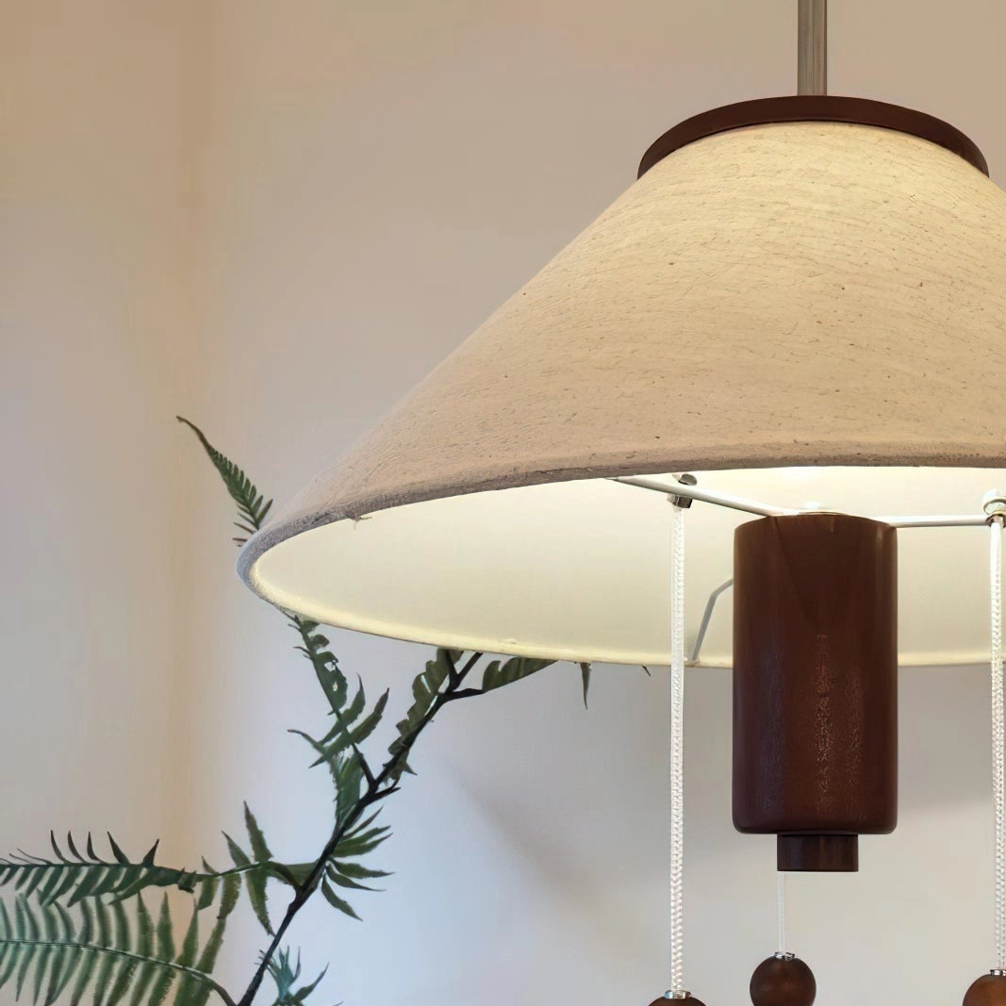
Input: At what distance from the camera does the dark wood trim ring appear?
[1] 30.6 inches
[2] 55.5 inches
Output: 1
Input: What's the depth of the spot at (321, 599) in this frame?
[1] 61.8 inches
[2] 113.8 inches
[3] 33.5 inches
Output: 3
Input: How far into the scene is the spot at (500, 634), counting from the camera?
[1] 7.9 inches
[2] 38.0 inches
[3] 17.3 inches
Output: 2
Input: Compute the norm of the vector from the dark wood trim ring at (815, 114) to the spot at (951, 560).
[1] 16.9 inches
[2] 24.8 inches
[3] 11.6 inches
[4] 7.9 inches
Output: 3
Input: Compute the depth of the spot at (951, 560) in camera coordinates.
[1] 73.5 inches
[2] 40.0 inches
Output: 2
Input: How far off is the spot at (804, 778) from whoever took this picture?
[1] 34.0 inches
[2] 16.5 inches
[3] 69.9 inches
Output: 1
